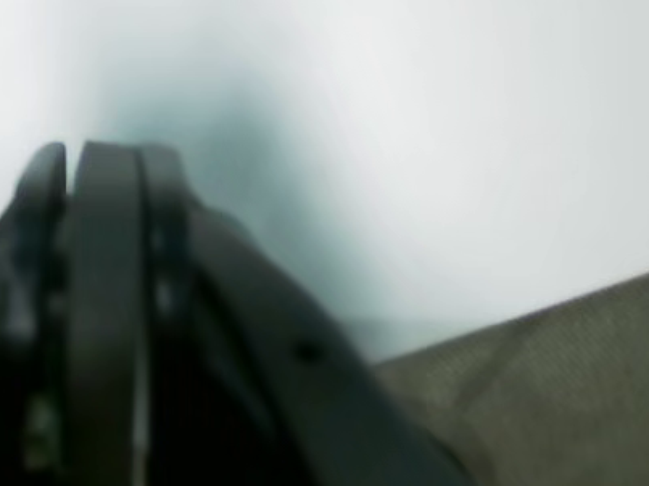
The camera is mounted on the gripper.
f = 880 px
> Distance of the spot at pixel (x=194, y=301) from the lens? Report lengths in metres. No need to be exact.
I'd estimate 0.09 metres.
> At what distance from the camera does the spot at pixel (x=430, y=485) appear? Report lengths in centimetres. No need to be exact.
7 centimetres or so.
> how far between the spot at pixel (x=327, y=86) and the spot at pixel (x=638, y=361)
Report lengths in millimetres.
I get 871 millimetres.
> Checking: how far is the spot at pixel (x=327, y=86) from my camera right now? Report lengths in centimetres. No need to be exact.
It's about 15 centimetres away.
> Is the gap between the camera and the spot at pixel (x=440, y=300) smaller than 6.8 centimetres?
no
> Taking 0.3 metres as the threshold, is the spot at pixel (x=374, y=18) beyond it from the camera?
no
